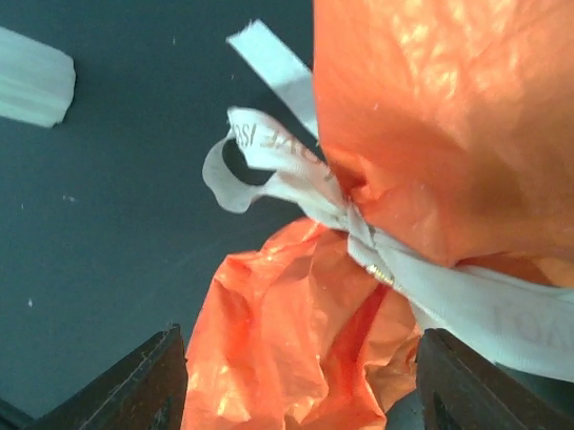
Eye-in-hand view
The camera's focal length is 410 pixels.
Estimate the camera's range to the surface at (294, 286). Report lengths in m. 0.153m
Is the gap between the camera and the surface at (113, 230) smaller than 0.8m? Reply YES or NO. YES
